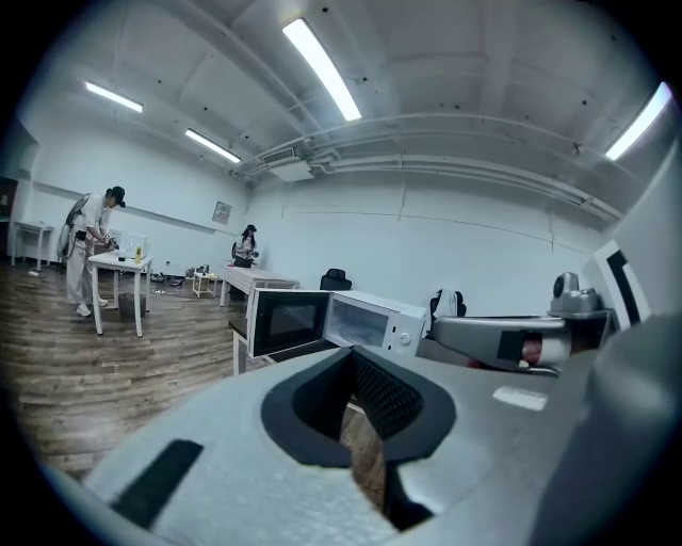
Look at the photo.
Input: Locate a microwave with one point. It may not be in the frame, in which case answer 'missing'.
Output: (373, 319)
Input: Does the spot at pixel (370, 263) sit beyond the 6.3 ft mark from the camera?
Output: yes
